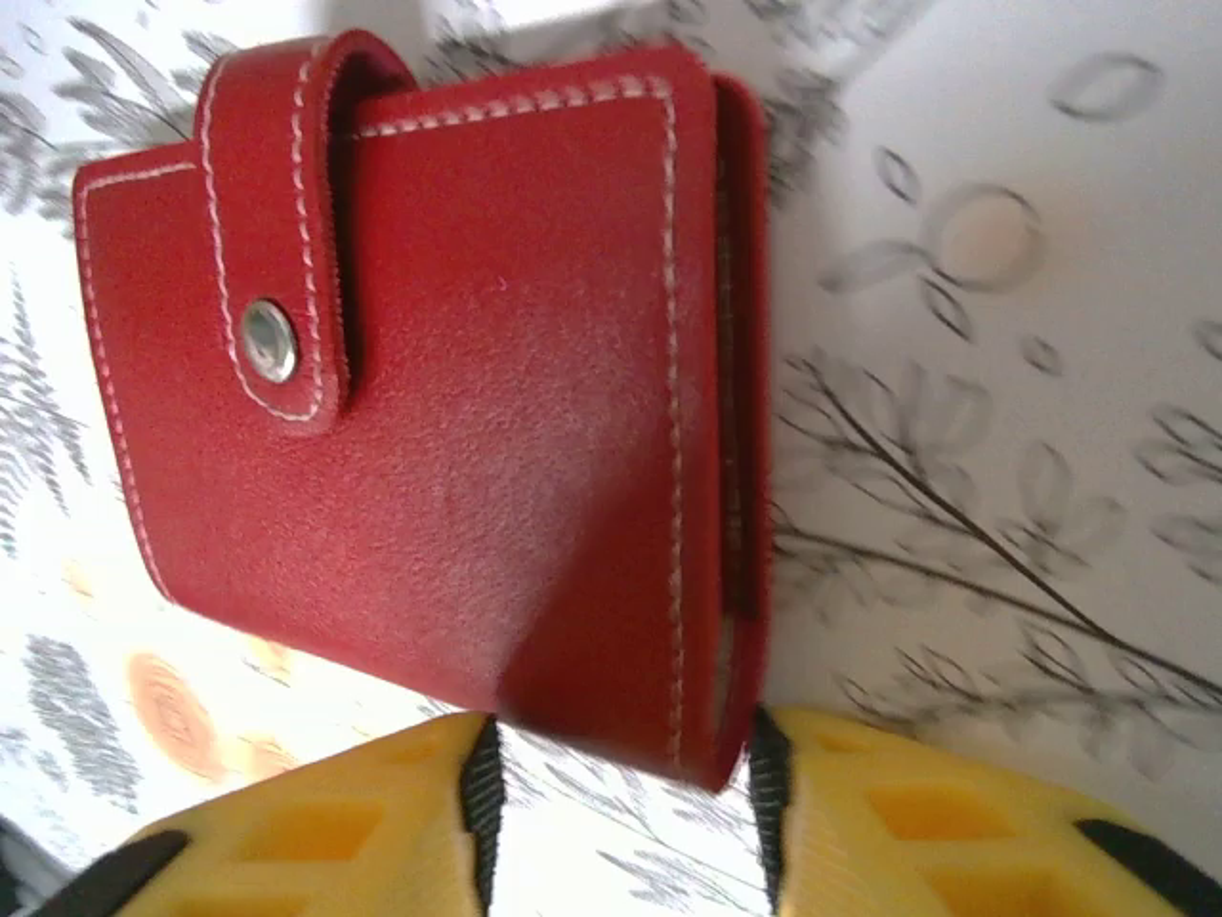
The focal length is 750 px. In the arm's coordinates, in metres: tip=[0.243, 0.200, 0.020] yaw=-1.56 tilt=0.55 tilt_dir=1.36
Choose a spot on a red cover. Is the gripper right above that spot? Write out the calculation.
Red cover: pixel (493, 505)
Spot straight below the gripper: (626, 742)
Offset right in the image ≈ -0.013 m
Offset up in the image ≈ 0.031 m
Image right, in the arm's axes = (cos(yaw), sin(yaw)) = (cos(-1.56), sin(-1.56)) = (0.011, -1.000)
Image up, in the arm's axes = (-sin(yaw), cos(yaw)) = (1.000, 0.011)
Move = offset right * image right + offset up * image up = -0.013 * (0.011, -1.000) + 0.031 * (1.000, 0.011) = (0.031, 0.013) m
New position = tip + move = (0.243, 0.200) + (0.031, 0.013) = (0.274, 0.213) m
Length of the move = sqrt(0.031^2 + 0.013^2) = 0.034 m
Lined up (within 0.02 m)? 0.034 >= 0.02, so no
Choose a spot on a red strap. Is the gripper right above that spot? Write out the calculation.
Red strap: pixel (273, 106)
Spot straight below the gripper: (626, 742)
Offset right in the image ≈ -0.035 m
Offset up in the image ≈ 0.073 m
Image right, in the arm's axes = (cos(yaw), sin(yaw)) = (cos(-1.56), sin(-1.56)) = (0.011, -1.000)
Image up, in the arm's axes = (-sin(yaw), cos(yaw)) = (1.000, 0.011)
Move = offset right * image right + offset up * image up = -0.035 * (0.011, -1.000) + 0.073 * (1.000, 0.011) = (0.073, 0.036) m
New position = tip + move = (0.243, 0.200) + (0.073, 0.036) = (0.316, 0.236) m
Length of the move = sqrt(0.073^2 + 0.036^2) = 0.081 m
Lined up (within 0.02 m)? 0.081 >= 0.02, so no
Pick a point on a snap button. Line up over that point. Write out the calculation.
Snap button: pixel (270, 342)
Spot straight below the gripper: (626, 742)
Offset right in the image ≈ -0.040 m
Offset up in the image ≈ 0.048 m
Image right, in the arm's axes = (cos(yaw), sin(yaw)) = (cos(-1.56), sin(-1.56)) = (0.011, -1.000)
Image up, in the arm's axes = (-sin(yaw), cos(yaw)) = (1.000, 0.011)
Move = offset right * image right + offset up * image up = -0.040 * (0.011, -1.000) + 0.048 * (1.000, 0.011) = (0.048, 0.041) m
New position = tip + move = (0.243, 0.200) + (0.048, 0.041) = (0.291, 0.241) m
Length of the move = sqrt(0.048^2 + 0.041^2) = 0.063 m
Lined up already (within 0.02 m)? 0.063 >= 0.02, so no
